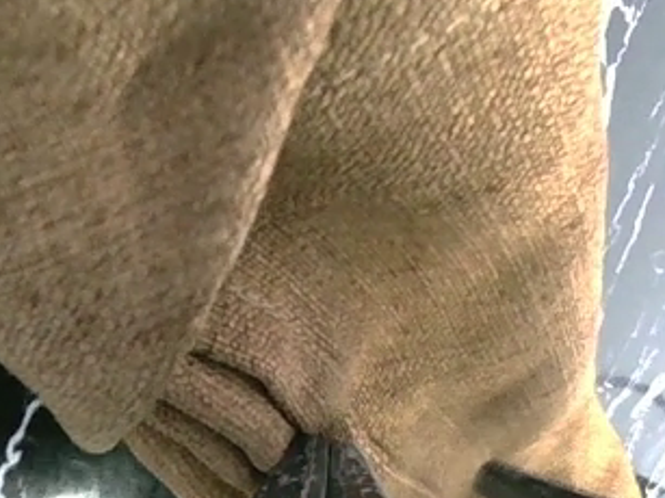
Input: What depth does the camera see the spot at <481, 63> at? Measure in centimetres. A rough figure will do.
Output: 11
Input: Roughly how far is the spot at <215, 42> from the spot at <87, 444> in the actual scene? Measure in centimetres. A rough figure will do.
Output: 6
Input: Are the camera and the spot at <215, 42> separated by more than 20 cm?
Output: no
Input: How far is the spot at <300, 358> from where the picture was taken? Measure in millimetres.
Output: 129
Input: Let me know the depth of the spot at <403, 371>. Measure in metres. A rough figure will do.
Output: 0.15
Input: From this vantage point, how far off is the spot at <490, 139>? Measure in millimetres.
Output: 122
